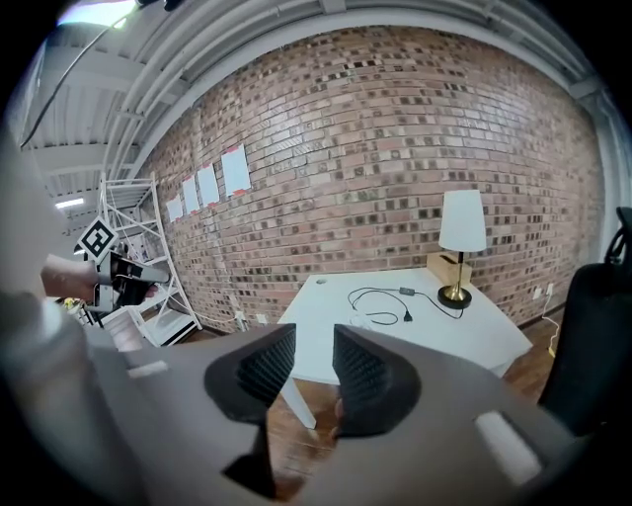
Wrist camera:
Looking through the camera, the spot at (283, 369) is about 0.086 metres away.
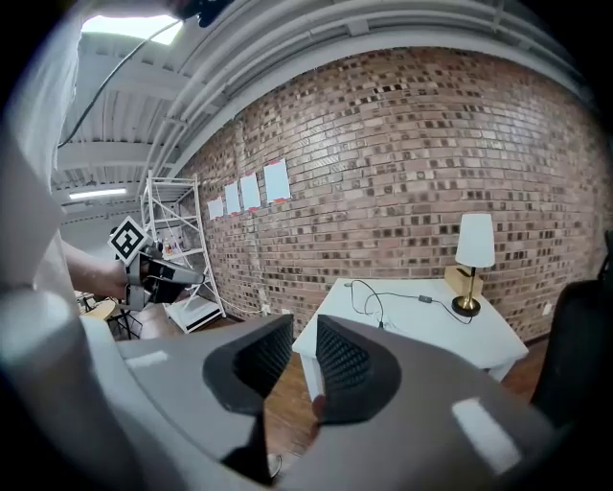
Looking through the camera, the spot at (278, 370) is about 0.081 metres away.
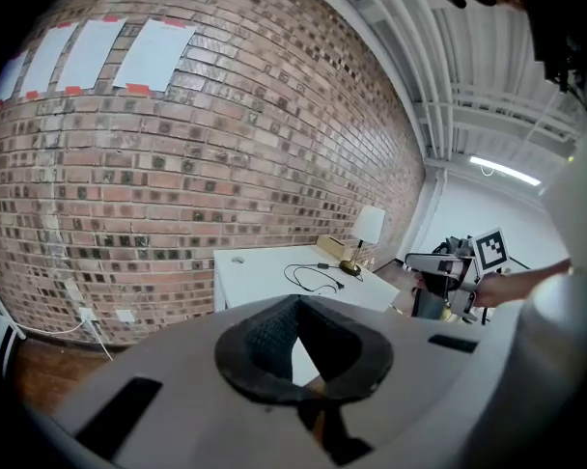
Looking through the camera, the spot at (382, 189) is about 1.372 metres away.
